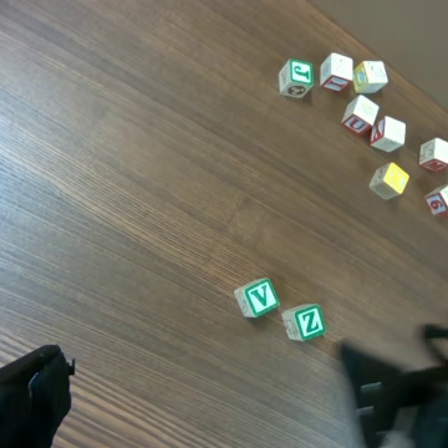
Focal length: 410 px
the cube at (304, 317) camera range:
405 millimetres
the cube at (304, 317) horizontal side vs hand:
right
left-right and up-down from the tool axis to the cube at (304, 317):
37 millimetres to the right, 189 millimetres down
